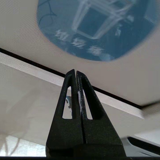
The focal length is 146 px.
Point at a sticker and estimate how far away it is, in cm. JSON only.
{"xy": [98, 26], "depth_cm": 11.6}
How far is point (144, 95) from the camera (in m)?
0.19
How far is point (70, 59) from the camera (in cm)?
16.0
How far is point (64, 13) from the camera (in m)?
0.11
